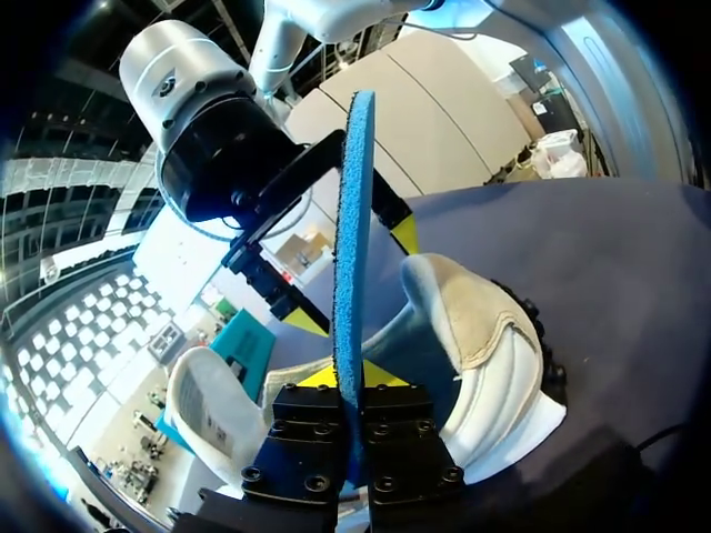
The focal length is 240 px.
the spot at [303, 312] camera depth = 6.7 inches
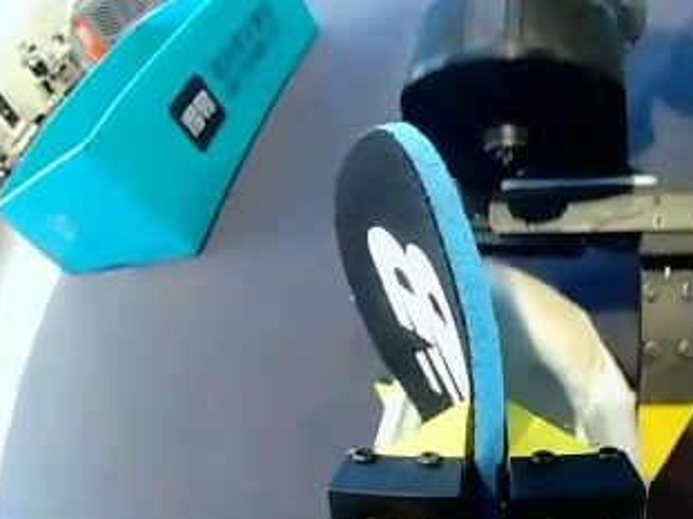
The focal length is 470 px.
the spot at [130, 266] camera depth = 18.4 inches
